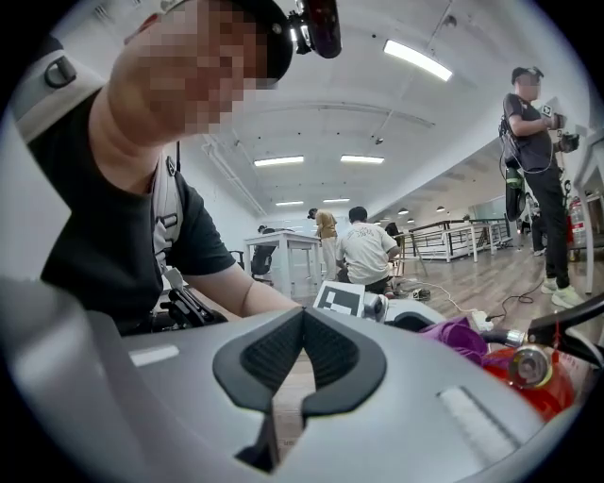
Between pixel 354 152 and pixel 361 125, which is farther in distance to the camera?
pixel 354 152

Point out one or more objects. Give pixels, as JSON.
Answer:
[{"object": "cloth", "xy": [458, 335]}, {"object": "extinguisher", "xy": [542, 387]}]

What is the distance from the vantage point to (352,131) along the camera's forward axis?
311.0 cm

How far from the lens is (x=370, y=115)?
2516mm

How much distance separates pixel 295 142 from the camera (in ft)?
11.63

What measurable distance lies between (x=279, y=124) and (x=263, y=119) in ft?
1.35

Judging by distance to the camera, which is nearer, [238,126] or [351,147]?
[238,126]

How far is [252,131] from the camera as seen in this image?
2917 millimetres

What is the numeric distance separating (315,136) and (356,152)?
1.48 meters

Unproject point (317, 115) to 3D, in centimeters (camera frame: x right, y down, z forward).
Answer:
(29.2, -281.3, 262.5)

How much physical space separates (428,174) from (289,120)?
384.0cm

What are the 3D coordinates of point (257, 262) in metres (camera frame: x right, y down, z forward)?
(-0.864, 0.427, 2.497)

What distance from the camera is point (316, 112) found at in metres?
2.54

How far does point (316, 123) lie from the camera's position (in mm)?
2863

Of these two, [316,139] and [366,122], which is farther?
[316,139]

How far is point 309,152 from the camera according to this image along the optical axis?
3.98m

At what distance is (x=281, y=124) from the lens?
2821 millimetres

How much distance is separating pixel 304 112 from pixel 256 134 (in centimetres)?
133.3
